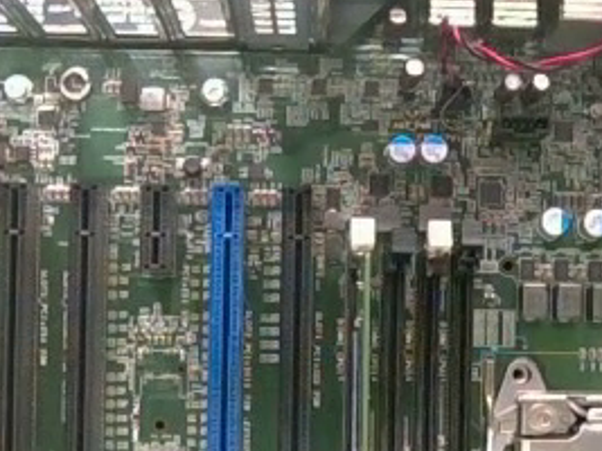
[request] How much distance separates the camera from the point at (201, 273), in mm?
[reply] 267 mm
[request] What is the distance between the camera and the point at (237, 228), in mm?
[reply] 259 mm
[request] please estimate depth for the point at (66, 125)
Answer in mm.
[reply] 274 mm
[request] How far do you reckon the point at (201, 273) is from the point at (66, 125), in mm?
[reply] 60 mm
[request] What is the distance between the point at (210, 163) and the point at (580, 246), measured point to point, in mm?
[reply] 114 mm
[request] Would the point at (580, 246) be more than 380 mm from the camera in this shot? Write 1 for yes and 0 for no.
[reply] 0
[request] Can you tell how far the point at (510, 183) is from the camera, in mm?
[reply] 270 mm
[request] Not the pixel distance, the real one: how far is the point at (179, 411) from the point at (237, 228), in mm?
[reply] 57 mm
